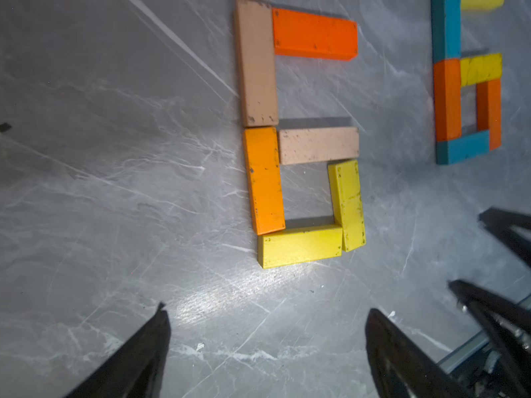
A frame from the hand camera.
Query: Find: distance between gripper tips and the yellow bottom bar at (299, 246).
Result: The distance from the fingertips to the yellow bottom bar at (299, 246) is 0.124 m.
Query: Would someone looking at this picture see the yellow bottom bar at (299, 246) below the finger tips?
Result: No.
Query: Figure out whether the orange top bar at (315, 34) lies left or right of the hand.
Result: Relative to the end effector, the orange top bar at (315, 34) falls on the right.
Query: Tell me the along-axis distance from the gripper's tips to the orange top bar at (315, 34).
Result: Along where the gripper points, the separation between its tips and the orange top bar at (315, 34) is 0.176 m.
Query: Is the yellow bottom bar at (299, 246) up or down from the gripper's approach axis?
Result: In the gripper's frame, the vertical direction toward the yellow bottom bar at (299, 246) is down.
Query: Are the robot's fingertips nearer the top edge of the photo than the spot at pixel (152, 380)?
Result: Yes.
